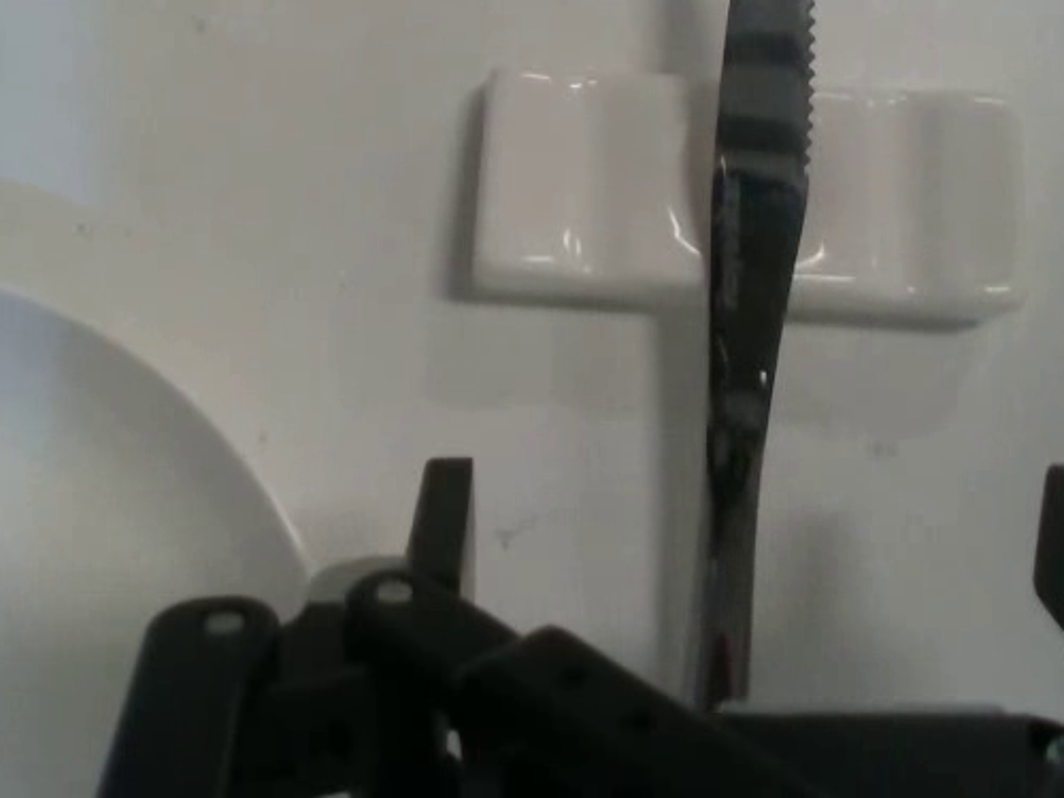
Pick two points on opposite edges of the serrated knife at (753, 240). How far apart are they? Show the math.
Physical span: about 1.6 cm
Edges: (711, 238), (798, 243)
Span in pixels = sqrt((798 - 711)^2 + (243 - 238)^2) = 87 px
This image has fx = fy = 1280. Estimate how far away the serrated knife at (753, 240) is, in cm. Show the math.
Depth = focal length * physical span / span in pixels = 1280 * 1.6 / 87 = 23.5 cm
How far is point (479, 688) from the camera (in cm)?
11.3
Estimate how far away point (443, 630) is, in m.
0.122
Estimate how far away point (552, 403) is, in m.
0.255
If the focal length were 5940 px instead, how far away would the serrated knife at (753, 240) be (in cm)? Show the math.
Depth = focal length * physical span / span in pixels = 5940 * 1.6 / 87 = 109.2 cm
